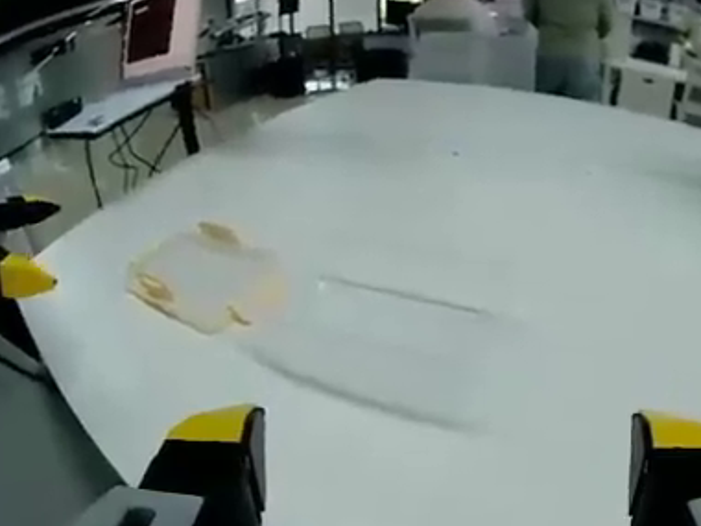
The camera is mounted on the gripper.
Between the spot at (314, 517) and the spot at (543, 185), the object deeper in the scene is the spot at (543, 185).
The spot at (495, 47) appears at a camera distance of 127 cm.
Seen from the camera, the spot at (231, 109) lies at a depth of 461 cm.
